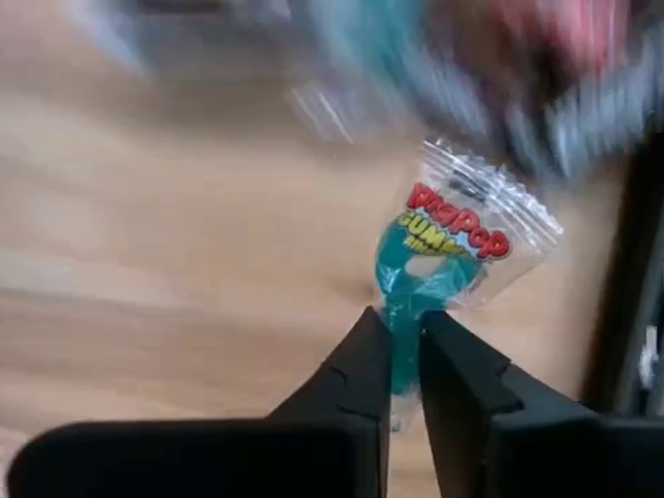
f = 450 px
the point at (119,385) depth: 6.3 inches
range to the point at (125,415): 6.3 inches
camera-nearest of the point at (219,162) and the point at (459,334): the point at (459,334)
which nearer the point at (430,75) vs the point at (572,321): the point at (430,75)
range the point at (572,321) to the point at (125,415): 6.6 inches
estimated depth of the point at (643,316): 6.0 inches
